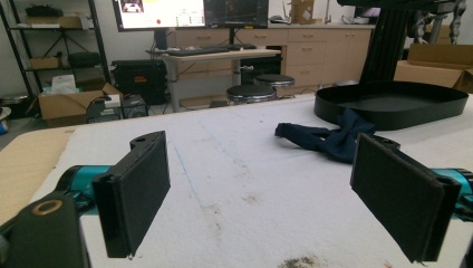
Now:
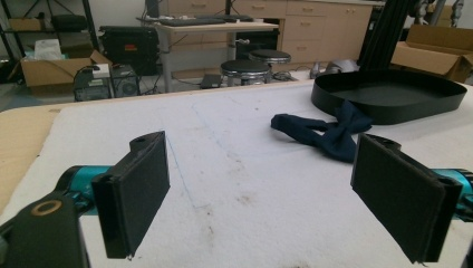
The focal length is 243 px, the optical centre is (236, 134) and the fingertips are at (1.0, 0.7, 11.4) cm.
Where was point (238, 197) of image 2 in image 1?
[244, 197]
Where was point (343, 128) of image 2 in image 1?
[345, 133]
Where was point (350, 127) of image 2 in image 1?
[353, 132]
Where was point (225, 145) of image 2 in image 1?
[231, 153]
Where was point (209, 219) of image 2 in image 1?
[216, 217]
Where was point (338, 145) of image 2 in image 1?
[342, 149]
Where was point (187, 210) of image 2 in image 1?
[195, 210]
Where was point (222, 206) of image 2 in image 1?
[229, 205]
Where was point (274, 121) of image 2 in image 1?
[278, 128]
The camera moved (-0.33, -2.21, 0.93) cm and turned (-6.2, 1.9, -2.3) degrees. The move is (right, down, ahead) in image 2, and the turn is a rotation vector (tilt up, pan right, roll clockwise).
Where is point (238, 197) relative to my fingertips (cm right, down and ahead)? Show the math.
Same point in image 1: (244, 197)
Lens distortion: small
Corrected for the turn = (244, 197) rotated by (6.2, -1.9, 2.3) degrees = (234, 170)
Shift in y = 170 - 197 = -27 px
Pixels from centre = 170 - 134 = 36 px
Depth = (focal length * move down - pixels from centre * move ahead) / shift = (243 * (-2.21) - 36 * 0.93) / (-27) = (-537.03 - 33.48) / (-27) = -570.51 / (-27) = 21.1 cm
Right of the camera = (x - centre x) * depth / focal length = (238 - 236) * 21.1 / 243 = 0.2 cm
Down from the camera = (y - centre y) * depth / focal length = (197 - 134) * 21.1 / 243 = 5.5 cm
Offset = (right, down, depth) - fingertips = (0.2, 5.5, 21.1) - (1.0, 0.7, 11.4) = (-0.8, 4.8, 9.7) cm
Between the fingers? no
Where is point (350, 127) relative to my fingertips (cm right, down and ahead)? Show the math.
Same point in image 1: (353, 132)
Lens distortion: small
Corrected for the turn = (353, 132) rotated by (6.2, -1.9, 2.3) degrees = (344, 110)
Shift in y = 110 - 127 = -17 px
Pixels from centre = 110 - 134 = -24 px
Depth = (focal length * move down - pixels from centre * move ahead) / shift = (243 * (-2.21) - (-24) * 0.93) / (-17) = (-537.03 - (-22.32)) / (-17) = -514.71 / (-17) = 30.3 cm
Right of the camera = (x - centre x) * depth / focal length = (350 - 236) * 30.3 / 243 = 14.2 cm
Down from the camera = (y - centre y) * depth / focal length = (127 - 134) * 30.3 / 243 = -0.9 cm
Offset = (right, down, depth) - fingertips = (14.2, -0.9, 30.3) - (1.0, 0.7, 11.4) = (13.2, -1.6, 18.9) cm
Between the fingers? no
